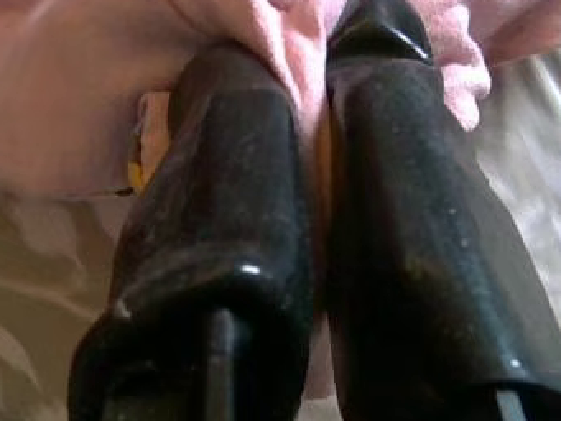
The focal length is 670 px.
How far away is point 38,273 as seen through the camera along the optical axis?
30.3cm

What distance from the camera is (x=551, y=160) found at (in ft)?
1.051

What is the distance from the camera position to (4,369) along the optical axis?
31.4 cm

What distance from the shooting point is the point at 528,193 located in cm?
31.4

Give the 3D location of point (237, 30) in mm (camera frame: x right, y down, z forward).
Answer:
(-5, -21, 75)

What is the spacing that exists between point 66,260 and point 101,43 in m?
0.224

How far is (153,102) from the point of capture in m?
0.091

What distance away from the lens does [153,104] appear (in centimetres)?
9.0

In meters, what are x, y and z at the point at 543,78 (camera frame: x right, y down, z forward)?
(0.136, -0.069, 0.335)

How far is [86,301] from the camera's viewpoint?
0.970 feet

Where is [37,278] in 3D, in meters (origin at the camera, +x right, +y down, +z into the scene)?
(-0.111, 0.031, 0.303)

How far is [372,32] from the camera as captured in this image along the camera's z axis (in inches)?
2.98

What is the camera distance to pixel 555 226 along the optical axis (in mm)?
309
